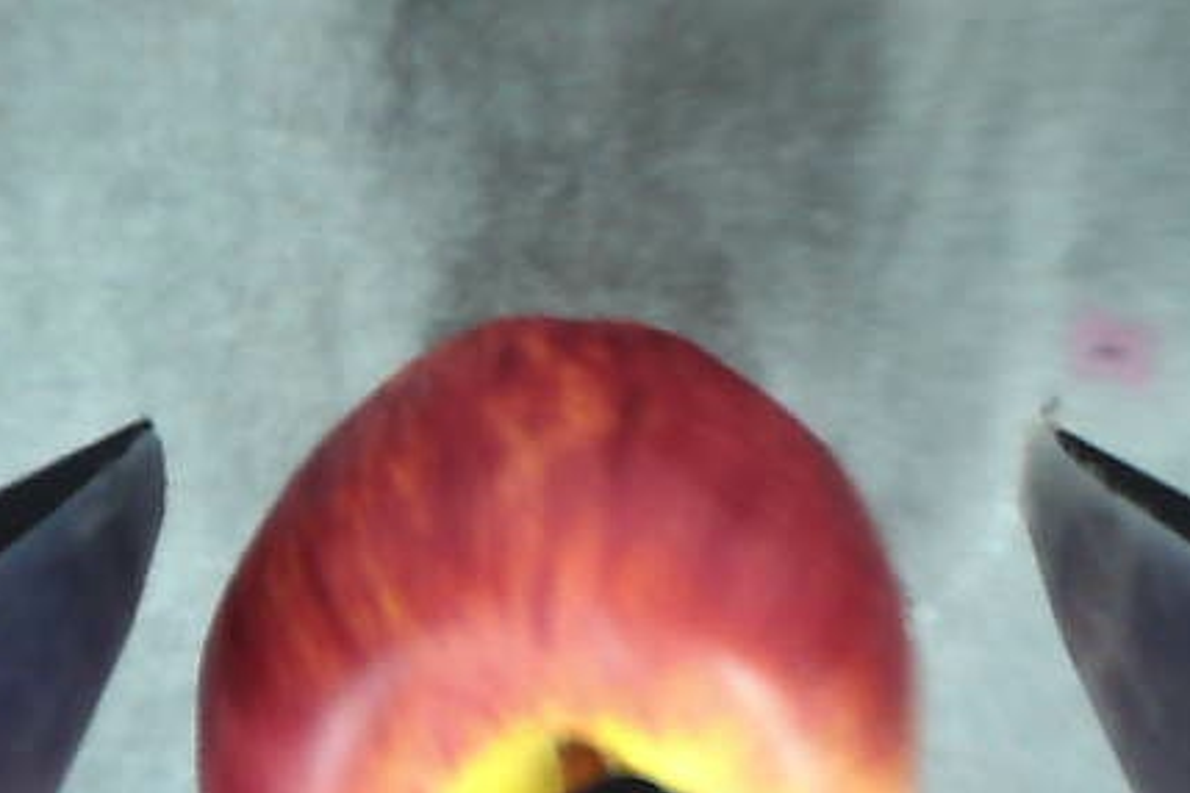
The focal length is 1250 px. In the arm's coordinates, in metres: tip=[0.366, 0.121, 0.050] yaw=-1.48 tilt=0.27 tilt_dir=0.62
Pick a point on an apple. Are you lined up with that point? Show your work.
Apple: pixel (556, 619)
Spot straight below the gripper: (609, 456)
Offset right in the image ≈ 0.000 m
Offset up in the image ≈ -0.004 m
Image right, in the arm's axes = (cos(yaw), sin(yaw)) = (cos(-1.48), sin(-1.48)) = (0.091, -0.996)
Image up, in the arm's axes = (-sin(yaw), cos(yaw)) = (0.996, 0.091)
Move = offset right × image right + offset up × image up = 0.000 × (0.091, -0.996) + (-0.004) × (0.996, 0.091) = (-0.004, 0.000) m
Goal = tip + move = (0.366, 0.121) + (-0.004, 0.000) = (0.362, 0.121) m
Distance to move = √((-0.004)² + 0.000²) = 0.004 m
Lined up (within 0.02 m)? 0.004 < 0.02, so yes
